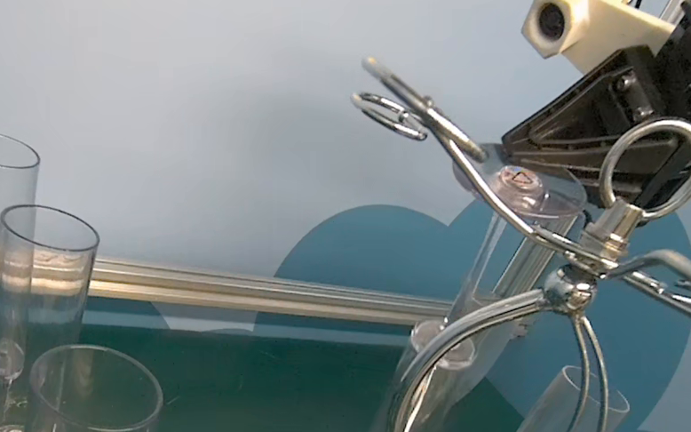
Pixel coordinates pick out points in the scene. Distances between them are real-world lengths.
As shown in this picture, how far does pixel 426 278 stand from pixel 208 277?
369 millimetres

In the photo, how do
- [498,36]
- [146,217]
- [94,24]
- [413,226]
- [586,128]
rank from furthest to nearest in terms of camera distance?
[413,226] → [498,36] → [146,217] → [94,24] → [586,128]

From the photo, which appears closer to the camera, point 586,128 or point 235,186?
point 586,128

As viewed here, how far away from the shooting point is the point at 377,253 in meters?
0.841

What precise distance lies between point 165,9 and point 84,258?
0.336 meters

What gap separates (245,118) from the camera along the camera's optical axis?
650mm

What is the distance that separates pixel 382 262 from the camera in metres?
0.854

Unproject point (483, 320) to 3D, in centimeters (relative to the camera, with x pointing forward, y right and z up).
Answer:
(27.4, 5.9, -4.4)

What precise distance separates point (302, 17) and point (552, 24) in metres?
0.281

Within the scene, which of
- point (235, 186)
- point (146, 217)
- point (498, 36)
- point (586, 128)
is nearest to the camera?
point (586, 128)

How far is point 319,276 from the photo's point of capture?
79.9cm

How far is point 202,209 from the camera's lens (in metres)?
0.665

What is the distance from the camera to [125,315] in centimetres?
64.2

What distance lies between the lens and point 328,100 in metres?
0.698

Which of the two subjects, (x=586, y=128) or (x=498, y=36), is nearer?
(x=586, y=128)

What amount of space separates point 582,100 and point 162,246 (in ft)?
1.446

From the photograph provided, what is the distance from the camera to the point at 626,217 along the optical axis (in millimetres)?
266

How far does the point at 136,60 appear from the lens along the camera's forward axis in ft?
1.858

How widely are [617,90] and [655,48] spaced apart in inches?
1.27

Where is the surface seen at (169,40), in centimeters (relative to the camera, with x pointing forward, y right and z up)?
(57.8, -16.3, 14.1)

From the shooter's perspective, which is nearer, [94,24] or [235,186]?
[94,24]

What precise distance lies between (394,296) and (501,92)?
0.255 m

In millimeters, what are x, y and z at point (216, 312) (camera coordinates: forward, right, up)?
(703, -155, -106)
